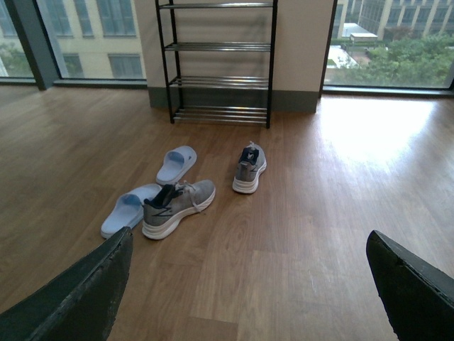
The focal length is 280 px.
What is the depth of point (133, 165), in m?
1.15
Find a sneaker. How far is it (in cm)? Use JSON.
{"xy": [179, 200], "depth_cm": 83.2}
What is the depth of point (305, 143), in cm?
129.0
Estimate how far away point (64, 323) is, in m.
0.06
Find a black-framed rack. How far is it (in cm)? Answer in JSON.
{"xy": [235, 113], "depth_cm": 161.3}
